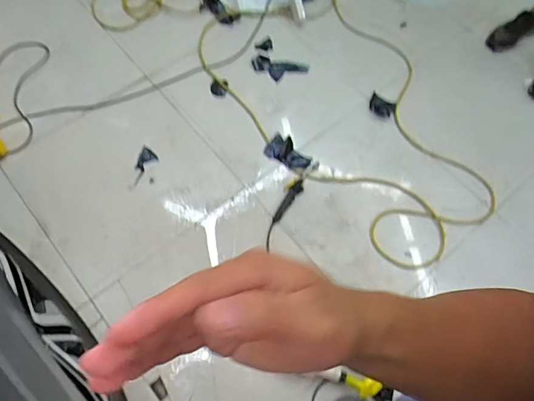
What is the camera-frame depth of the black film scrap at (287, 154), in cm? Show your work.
Edge pixels: (271, 139), (305, 169)
True span across the view ≈ 16.2 cm
Span in the image = √((305 - 271)² + (169 - 139)²) = 45 px
Focal length ≈ 440 px
Distance from the camera = focal length × true span / span in the image = 440 × 16.2 / 45 = 158.4 cm
